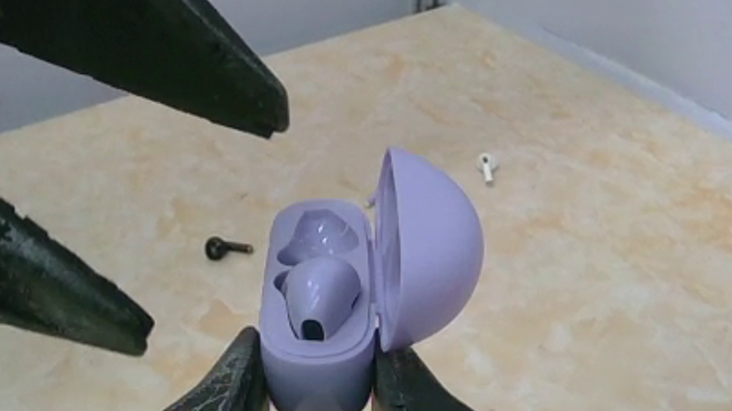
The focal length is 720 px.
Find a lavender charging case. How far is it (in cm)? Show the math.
Pixel: (345, 288)
Opposite edges: (264, 367), (451, 180)
Apparent span = sqrt((451 - 264)^2 + (367 - 180)^2) = 264 px
Real span: about 4.6 cm
Depth = focal length * real span / apparent span = 720 * 4.6 / 264 = 12.5 cm
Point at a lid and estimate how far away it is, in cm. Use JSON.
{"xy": [430, 250], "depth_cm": 11.6}
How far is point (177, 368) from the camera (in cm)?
42.8
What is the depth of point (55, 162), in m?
0.60
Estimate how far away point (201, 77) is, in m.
0.15
